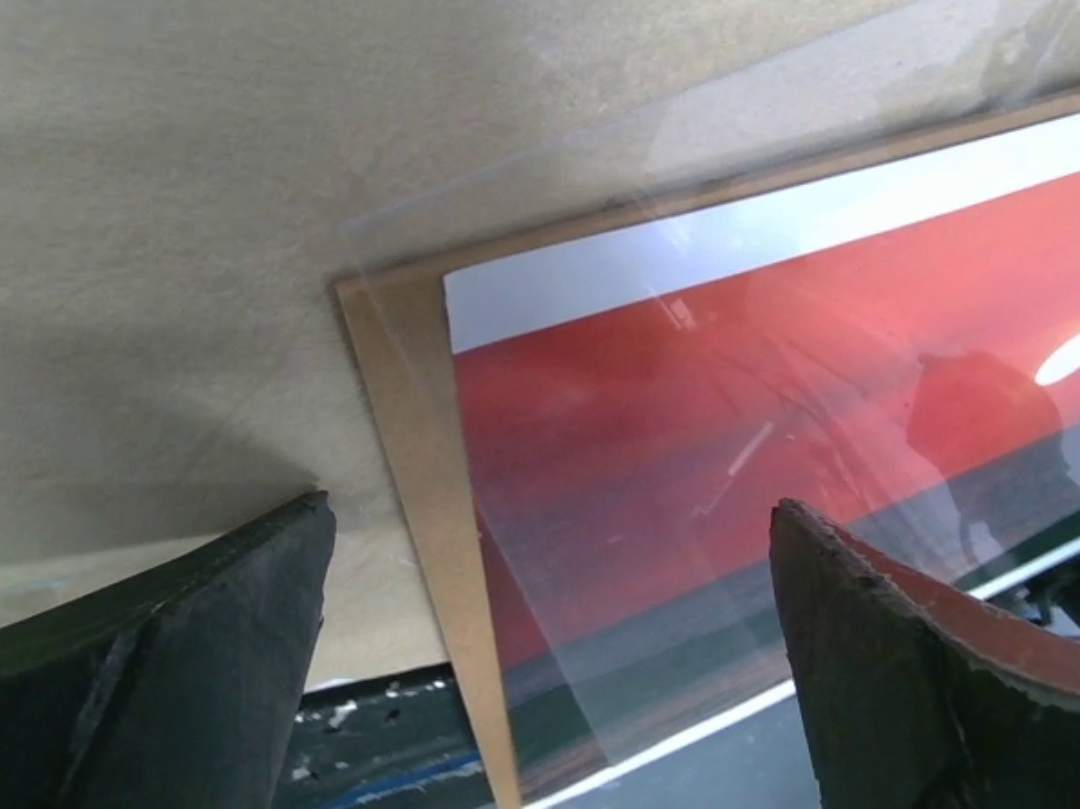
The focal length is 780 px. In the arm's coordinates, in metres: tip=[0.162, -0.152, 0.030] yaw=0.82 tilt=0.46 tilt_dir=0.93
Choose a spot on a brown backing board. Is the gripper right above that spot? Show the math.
Brown backing board: pixel (420, 466)
Going straight down, the gripper lands at: (519, 451)
Error right in the image ~ -0.020 m
Error up in the image ~ 0.006 m
Image right, in the arm's axes = (cos(yaw), sin(yaw)) = (cos(0.82), sin(0.82)) = (0.682, 0.731)
Image up, in the arm's axes = (-sin(yaw), cos(yaw)) = (-0.731, 0.682)
Move = error right * image right + error up * image up = -0.020 * (0.682, 0.731) + 0.006 * (-0.731, 0.682) = (-0.018, -0.011) m
Target = tip + move = (0.162, -0.152) + (-0.018, -0.011) = (0.144, -0.163) m
Length of the move = sqrt((-0.018)**2 + (-0.011)**2) = 0.021 m
Lined up (within 0.02 m)? 0.021 >= 0.02, so no
